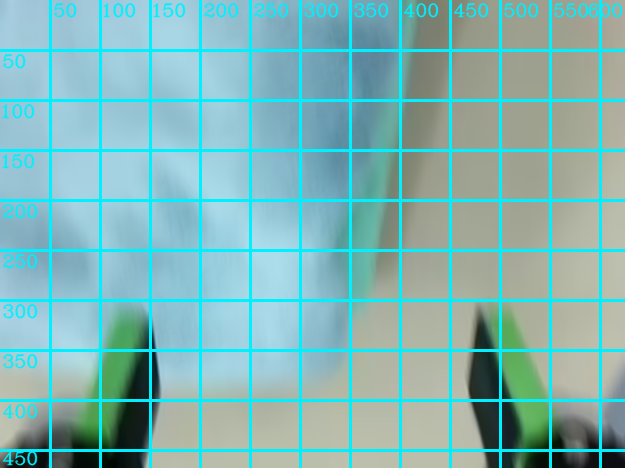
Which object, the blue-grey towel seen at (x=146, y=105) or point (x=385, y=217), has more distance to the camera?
point (x=385, y=217)

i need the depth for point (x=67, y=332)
23.1 centimetres

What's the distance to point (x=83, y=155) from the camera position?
21.4 centimetres

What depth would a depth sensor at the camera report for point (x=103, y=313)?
22.8 centimetres

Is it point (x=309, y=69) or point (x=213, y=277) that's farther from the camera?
point (x=213, y=277)

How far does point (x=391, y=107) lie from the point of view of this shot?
21.0 centimetres

